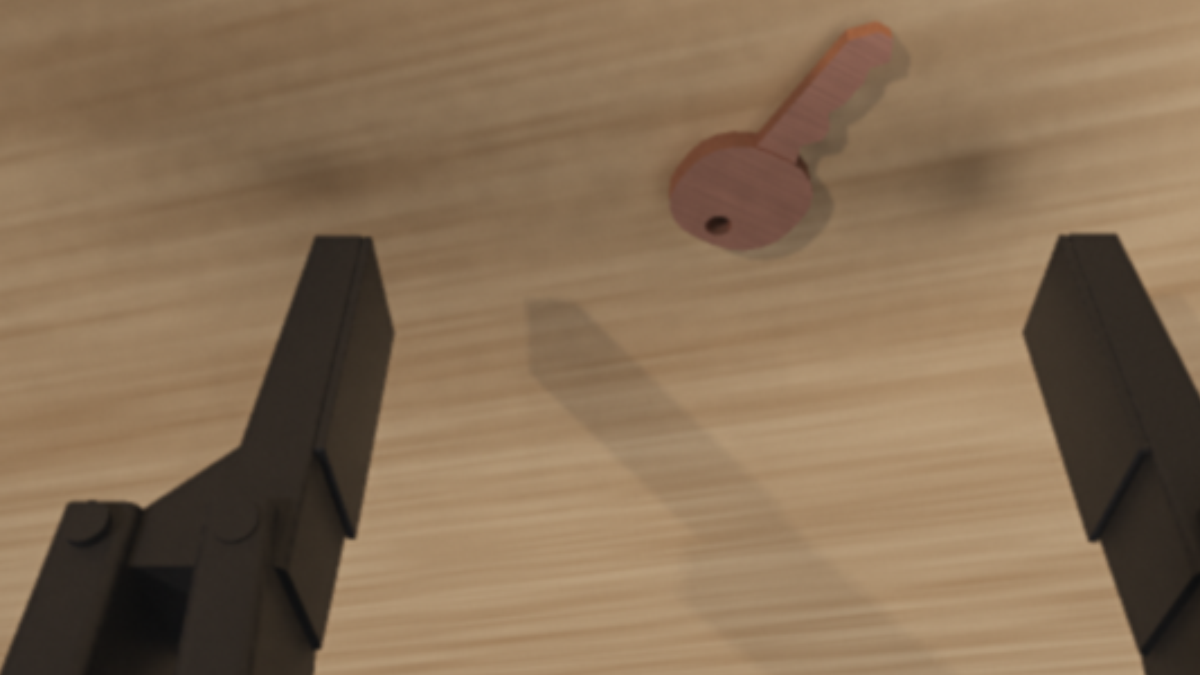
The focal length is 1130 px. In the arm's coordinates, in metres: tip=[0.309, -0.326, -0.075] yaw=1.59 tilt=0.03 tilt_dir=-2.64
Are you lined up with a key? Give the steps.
Key: at (771, 158)
Going straight down, the gripper lands at: (704, 197)
Gap right in the image ≈ 0.008 m
Gap up in the image ≈ 0.008 m
Image right, in the arm's axes = (cos(yaw), sin(yaw)) = (cos(1.59), sin(1.59)) = (-0.019, 1.000)
Image up, in the arm's axes = (-sin(yaw), cos(yaw)) = (-1.000, -0.019)
Move = gap right × image right + gap up × image up = 0.008 × (-0.019, 1.000) + 0.008 × (-1.000, -0.019) = (-0.008, 0.008) m
Goal = tip + move = (0.309, -0.326) + (-0.008, 0.008) = (0.301, -0.318) m
Distance to move = √((-0.008)² + 0.008²) = 0.011 m
Lined up (within 0.02 m)? 0.011 < 0.02, so yes
